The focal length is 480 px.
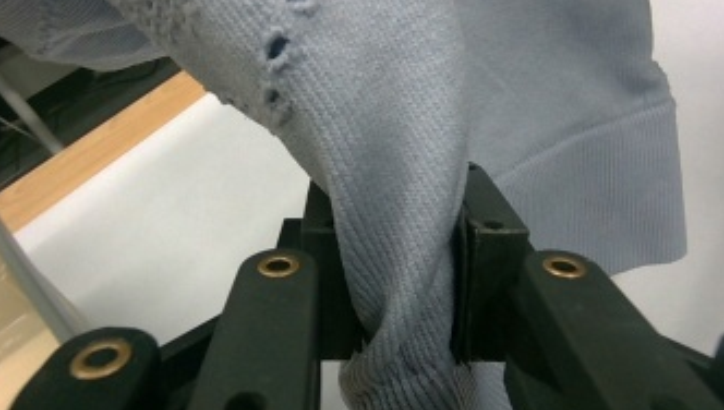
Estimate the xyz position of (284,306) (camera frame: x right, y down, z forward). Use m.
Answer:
(-0.011, 0.014, 0.067)

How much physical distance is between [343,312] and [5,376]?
246 mm

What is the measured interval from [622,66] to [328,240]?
0.130m

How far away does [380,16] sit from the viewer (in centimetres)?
8.0

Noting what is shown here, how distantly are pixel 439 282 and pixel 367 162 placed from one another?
0.025m

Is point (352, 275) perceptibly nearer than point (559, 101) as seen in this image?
Yes

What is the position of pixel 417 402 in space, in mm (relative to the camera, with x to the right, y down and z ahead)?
(10, 35, 84)

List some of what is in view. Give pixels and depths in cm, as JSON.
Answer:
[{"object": "knit", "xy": [402, 169], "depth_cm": 8.1}]

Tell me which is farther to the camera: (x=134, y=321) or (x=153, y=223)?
(x=153, y=223)

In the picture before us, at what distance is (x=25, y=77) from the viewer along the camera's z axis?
1401 mm

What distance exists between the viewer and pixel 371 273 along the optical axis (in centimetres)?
8.3

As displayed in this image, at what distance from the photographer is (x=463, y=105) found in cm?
8.5

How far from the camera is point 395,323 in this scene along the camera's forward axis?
81 mm

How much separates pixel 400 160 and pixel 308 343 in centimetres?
3.5

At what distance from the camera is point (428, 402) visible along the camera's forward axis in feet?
0.276

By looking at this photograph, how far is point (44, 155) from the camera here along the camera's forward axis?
1587 millimetres

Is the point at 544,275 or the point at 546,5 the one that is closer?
the point at 544,275

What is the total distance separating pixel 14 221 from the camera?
36.6 cm
